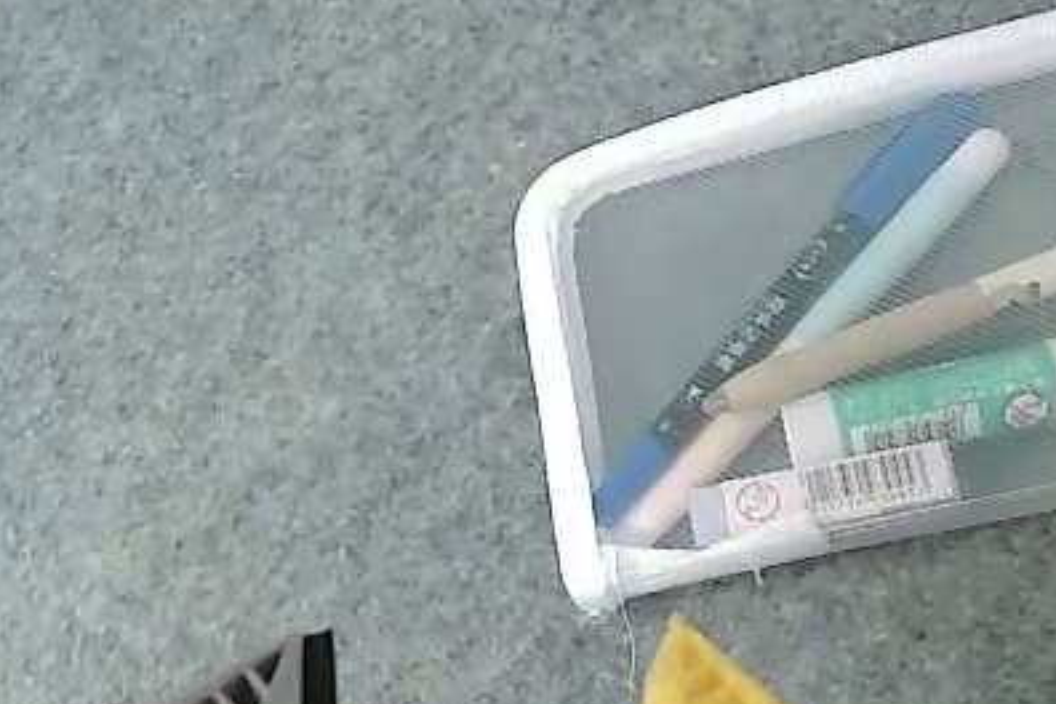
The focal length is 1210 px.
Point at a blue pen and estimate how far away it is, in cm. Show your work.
Location: (942, 126)
Opposite edges: (595, 503), (968, 93)
Apparent span = sqrt((968 - 595)**2 + (503 - 93)**2) = 554 px
Physical span ~ 14.3 cm
Depth = focal length * physical span / apparent span = 1210 * 14.3 / 554 = 31.2 cm
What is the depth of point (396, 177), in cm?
38.0
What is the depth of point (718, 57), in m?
0.347
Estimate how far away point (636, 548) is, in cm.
30.8
